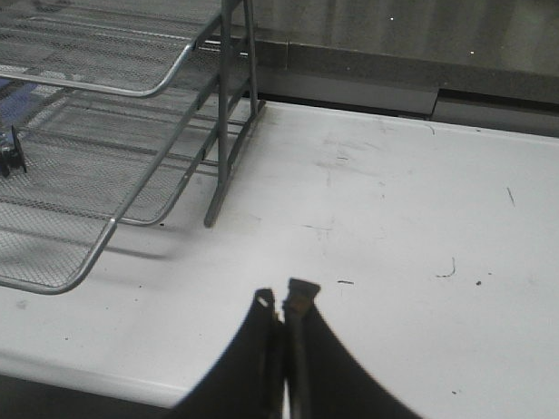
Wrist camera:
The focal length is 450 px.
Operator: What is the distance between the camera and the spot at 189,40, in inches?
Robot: It's roughly 15.5in from the lens.
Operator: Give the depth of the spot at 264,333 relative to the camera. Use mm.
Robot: Maybe 89mm.
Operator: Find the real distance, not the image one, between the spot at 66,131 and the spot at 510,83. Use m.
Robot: Around 0.587m, point to point.
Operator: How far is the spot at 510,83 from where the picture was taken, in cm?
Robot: Maybe 60.4cm.
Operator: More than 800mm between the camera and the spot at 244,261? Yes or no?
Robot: No
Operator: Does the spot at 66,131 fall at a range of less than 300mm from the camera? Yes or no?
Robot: No
